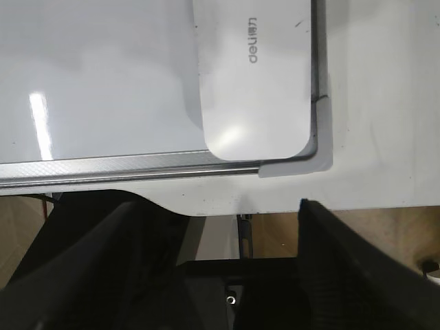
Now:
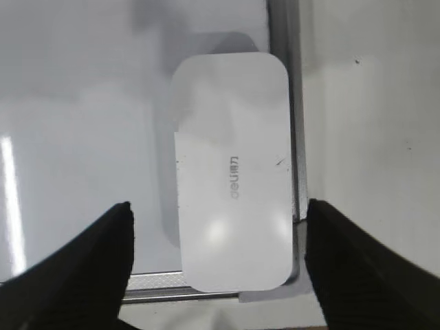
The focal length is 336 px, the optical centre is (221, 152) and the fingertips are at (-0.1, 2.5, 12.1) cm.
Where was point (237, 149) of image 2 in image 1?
[255, 9]
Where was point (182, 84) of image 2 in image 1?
out of view
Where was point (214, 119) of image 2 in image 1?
out of view
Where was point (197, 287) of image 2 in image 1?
[220, 153]
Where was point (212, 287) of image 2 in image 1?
[233, 154]
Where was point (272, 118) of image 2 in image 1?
out of view
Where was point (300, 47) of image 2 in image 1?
out of view
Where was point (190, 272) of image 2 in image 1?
[213, 139]
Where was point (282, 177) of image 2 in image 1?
[302, 39]
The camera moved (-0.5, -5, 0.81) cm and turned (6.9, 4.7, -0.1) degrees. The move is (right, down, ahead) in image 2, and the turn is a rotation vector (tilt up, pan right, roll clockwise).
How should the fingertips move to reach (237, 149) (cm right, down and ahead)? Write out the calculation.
In image 1: (255, 9)
Lens distortion: small
With the camera's turn undone = (255, 9) rotated by (-6.9, -4.7, 0.1) degrees = (227, 55)
Disparity in y = 55 - 149 = -94 px
Pixels from centre = 55 - 152 = -97 px
Depth = (focal length · move down - pixels from centre · move ahead) / disparity = (336 · (-5) - (-97) · 0.81) / (-94) = (-1680 - (-78.57)) / (-94) = -1601.43 / (-94) = 17.0 cm
Right of the camera = (x - centre x) · depth / focal length = (237 - 221) · 17.0 / 336 = 0.8 cm
Down from the camera = (y - centre y) · depth / focal length = (149 - 152) · 17.0 / 336 = -0.2 cm
From the fingertips = (right, down, depth) - fingertips = (0.8, -0.2, 17.0) - (-0.1, 2.5, 12.1) = (0.9, -2.7, 4.9) cm
Between the fingers? no
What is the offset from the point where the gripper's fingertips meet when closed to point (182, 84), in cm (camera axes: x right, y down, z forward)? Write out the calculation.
In image 1: out of view, so can't triangulate
Depth by eye ≈ 17.9 cm
Right of the camera = (x - centre x) · depth / focal length = (182 - 221) · 17.9 / 336 = -2.1 cm
Down from the camera = (y - centre y) · depth / focal length = (84 - 152) · 17.9 / 336 = -3.6 cm
From the fingertips = (right, down, depth) - fingertips = (-2.1, -3.6, 17.9) - (-0.1, 2.5, 12.1) = (-2.0, -6.1, 5.8) cm
Between the fingers? no
